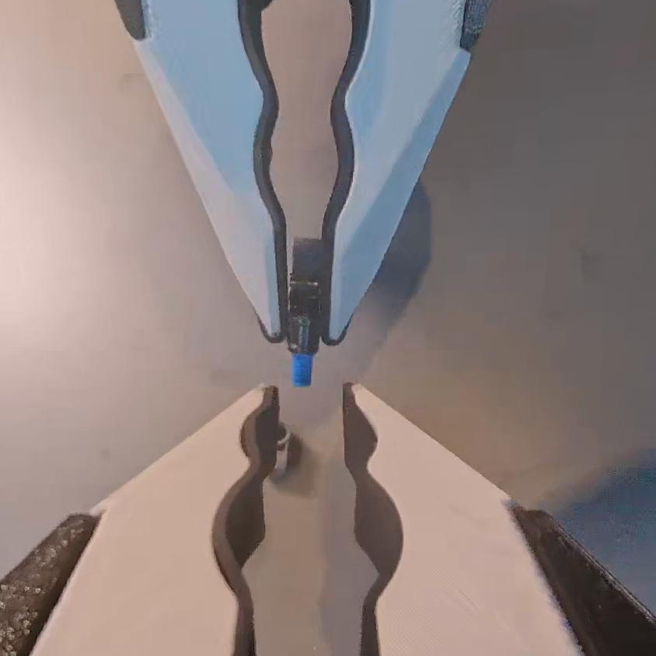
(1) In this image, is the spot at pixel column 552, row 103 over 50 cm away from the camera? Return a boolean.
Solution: False
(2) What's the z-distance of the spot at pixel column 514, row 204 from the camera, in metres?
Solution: 0.214 m
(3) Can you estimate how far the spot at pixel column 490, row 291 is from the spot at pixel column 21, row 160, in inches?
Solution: 6.6 in
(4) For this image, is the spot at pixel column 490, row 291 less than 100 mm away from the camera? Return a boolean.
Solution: False
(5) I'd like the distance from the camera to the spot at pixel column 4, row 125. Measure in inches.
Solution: 9.6 in
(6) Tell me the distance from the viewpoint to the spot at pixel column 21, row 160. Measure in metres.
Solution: 0.237 m
